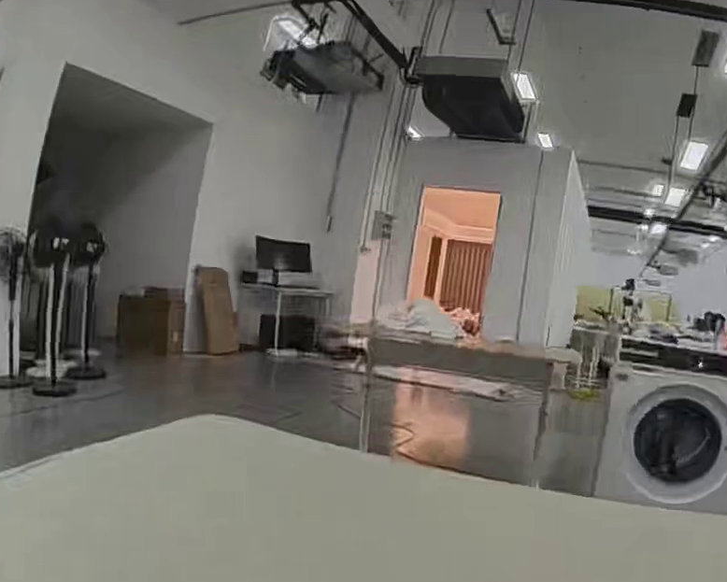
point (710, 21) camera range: 546.9 cm
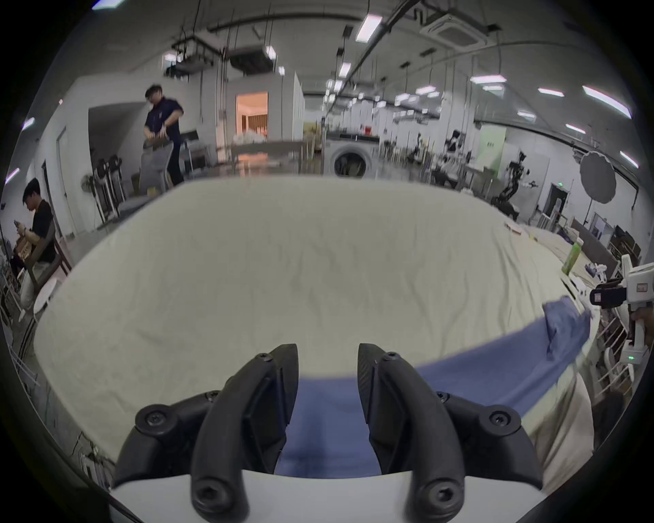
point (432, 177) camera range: 420.7 cm
